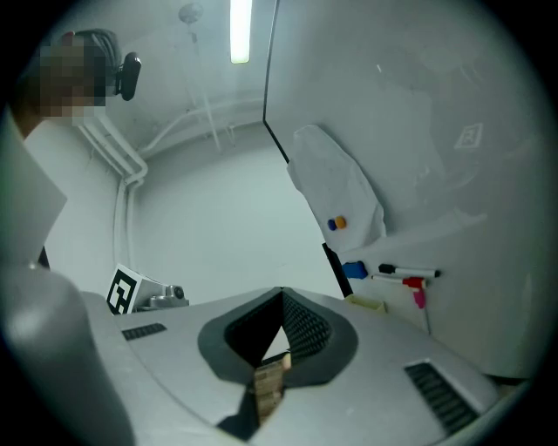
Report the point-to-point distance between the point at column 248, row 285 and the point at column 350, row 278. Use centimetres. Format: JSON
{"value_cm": 129}
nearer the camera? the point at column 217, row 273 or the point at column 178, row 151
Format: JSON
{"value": "point at column 217, row 273"}
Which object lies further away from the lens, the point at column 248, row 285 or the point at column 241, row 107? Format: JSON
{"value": "point at column 241, row 107"}
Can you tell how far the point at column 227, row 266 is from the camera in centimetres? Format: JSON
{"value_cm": 139}
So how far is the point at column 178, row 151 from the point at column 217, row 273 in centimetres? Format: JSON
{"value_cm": 212}
